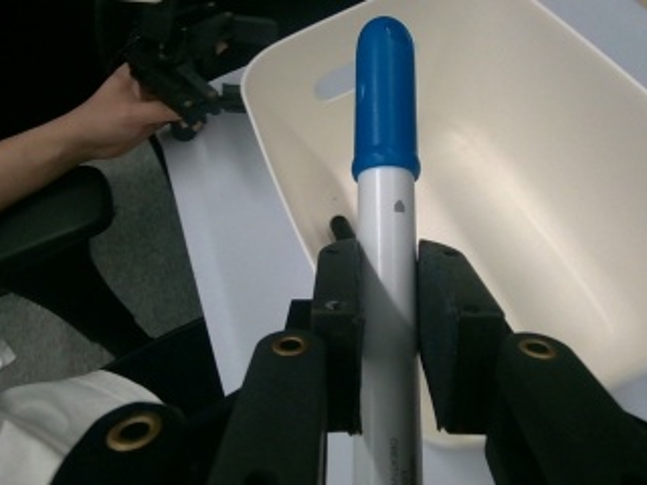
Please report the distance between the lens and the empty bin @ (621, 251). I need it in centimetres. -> That's 27.0 cm.
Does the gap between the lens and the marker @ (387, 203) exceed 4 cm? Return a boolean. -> true
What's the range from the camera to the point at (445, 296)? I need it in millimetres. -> Approximately 77 mm.
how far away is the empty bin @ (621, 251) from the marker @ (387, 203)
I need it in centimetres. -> I get 24.5 cm.
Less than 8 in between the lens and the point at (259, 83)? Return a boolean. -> false
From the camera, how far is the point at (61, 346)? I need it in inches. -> 47.0 in.
